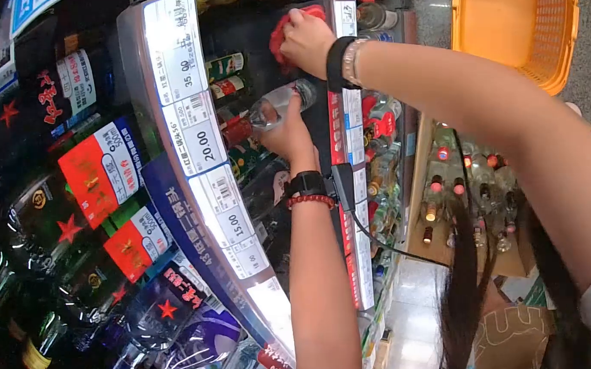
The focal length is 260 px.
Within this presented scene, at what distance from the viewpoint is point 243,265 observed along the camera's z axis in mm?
263

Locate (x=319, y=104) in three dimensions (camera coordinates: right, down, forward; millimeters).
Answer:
(40, -144, 463)

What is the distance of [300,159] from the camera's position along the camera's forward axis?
35.9 cm

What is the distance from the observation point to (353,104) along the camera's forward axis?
0.45 m

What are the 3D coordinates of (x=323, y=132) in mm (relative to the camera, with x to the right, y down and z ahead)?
(48, -93, 470)

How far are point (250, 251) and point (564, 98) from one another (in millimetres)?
998

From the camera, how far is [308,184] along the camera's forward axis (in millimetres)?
347

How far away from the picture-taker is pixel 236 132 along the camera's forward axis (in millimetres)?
342

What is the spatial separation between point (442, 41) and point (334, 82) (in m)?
0.64

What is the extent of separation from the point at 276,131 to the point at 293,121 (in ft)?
0.10

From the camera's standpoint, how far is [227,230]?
0.781ft

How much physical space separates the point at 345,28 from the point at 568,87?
803 millimetres

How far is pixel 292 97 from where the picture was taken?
387mm

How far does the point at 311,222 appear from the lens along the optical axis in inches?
12.38

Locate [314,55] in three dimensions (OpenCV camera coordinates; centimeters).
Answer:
(1.5, -15.5, 29.1)

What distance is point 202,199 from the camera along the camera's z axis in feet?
0.72
